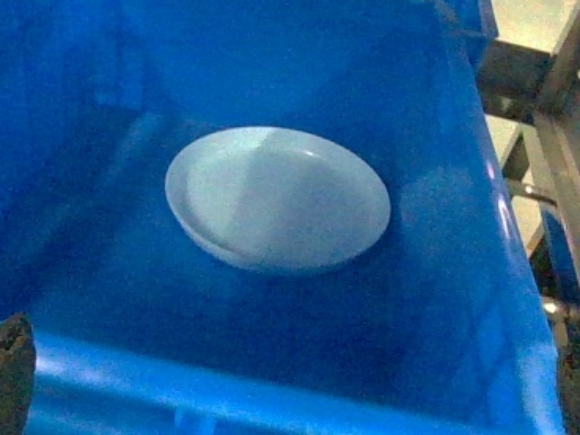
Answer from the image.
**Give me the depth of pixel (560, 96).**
Somewhere near 93.5 cm.

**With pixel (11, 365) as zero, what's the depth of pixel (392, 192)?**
Something like 46.1 cm.

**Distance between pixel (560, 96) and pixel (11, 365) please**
About 97.0 cm apart.

